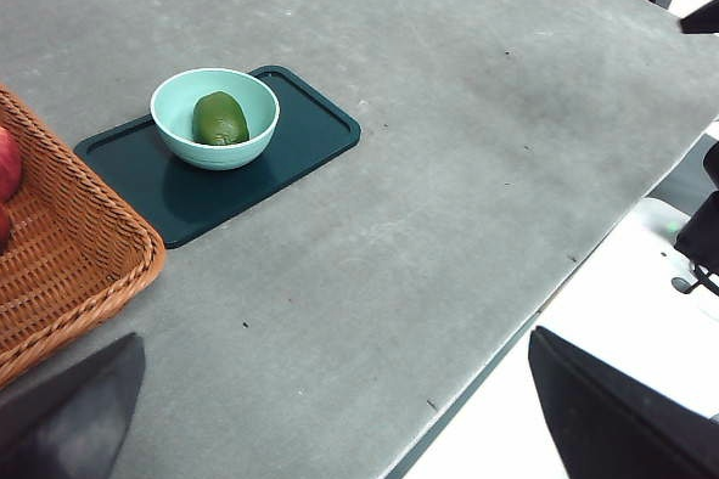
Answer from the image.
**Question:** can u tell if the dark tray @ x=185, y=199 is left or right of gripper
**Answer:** left

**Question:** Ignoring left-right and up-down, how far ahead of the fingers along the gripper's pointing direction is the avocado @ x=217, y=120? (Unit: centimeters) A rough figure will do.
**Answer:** about 43 centimeters

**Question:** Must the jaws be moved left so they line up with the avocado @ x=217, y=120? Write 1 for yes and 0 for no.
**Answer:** 1

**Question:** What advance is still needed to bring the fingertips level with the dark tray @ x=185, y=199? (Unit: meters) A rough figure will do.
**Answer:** about 0.39 meters

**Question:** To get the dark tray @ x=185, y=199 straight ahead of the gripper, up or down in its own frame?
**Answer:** down

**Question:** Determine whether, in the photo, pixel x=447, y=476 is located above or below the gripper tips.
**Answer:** below

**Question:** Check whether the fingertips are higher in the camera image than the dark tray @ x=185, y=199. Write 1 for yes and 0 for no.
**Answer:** 0

